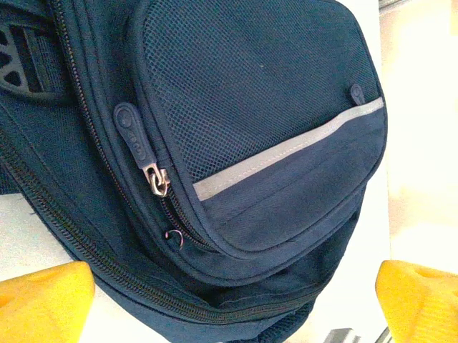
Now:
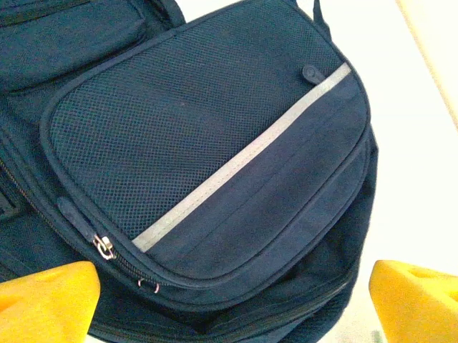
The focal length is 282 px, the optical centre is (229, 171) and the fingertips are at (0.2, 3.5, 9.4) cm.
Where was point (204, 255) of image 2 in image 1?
[245, 225]
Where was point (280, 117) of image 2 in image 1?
[326, 121]
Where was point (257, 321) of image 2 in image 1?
[256, 307]
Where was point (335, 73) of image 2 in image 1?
[372, 102]
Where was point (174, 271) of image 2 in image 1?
[220, 232]
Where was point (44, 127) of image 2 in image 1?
[141, 15]
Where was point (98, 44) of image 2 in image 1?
out of view
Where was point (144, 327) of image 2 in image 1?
[161, 284]
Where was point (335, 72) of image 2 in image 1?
[372, 101]
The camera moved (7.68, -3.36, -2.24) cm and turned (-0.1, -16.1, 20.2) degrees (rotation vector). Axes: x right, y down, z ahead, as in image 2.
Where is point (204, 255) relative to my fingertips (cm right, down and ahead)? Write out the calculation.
In image 1: (245, 225)
Lens distortion: small
Without the rotation = (245, 225) rotated by (0.1, 16.1, -20.2) degrees = (346, 204)
Disparity in x = 346 - 204 = 142 px
Pixels from centre = 346 - 229 = 117 px
Depth = (focal length × move right - pixels from centre × move ahead) / disparity = (282 × 7.68 - 117 × (-2.24)) / 142 = (2165.76 - (-262.08)) / 142 = 2427.84 / 142 = 17.1 cm
Right of the camera = (x - centre x) × depth / focal length = (204 - 229) × 17.1 / 282 = -1.5 cm
Down from the camera = (y - centre y) × depth / focal length = (255 - 171) × 17.1 / 282 = 5.1 cm
From the fingertips = (right, down, depth) - fingertips = (-1.5, 5.1, 17.1) - (0.2, 3.5, 9.4) = (-1.7, 1.6, 7.7) cm
Between the fingers? no
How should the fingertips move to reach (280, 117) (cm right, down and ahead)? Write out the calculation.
In image 1: (326, 121)
Lens distortion: small
Without the rotation = (326, 121) rotated by (0.1, 16.1, -20.2) degrees = (397, 63)
Disparity in x = 397 - 280 = 117 px
Pixels from centre = 397 - 229 = 168 px
Depth = (focal length × move right - pixels from centre × move ahead) / disparity = (282 × 7.68 - 168 × (-2.24)) / 117 = (2165.76 - (-376.32)) / 117 = 2542.08 / 117 = 21.7 cm
Right of the camera = (x - centre x) × depth / focal length = (280 - 229) × 21.7 / 282 = 3.9 cm
Down from the camera = (y - centre y) × depth / focal length = (117 - 171) × 21.7 / 282 = -4.2 cm
From the fingertips = (right, down, depth) - fingertips = (3.9, -4.2, 21.7) - (0.2, 3.5, 9.4) = (3.7, -7.7, 12.3) cm
Between the fingers? no
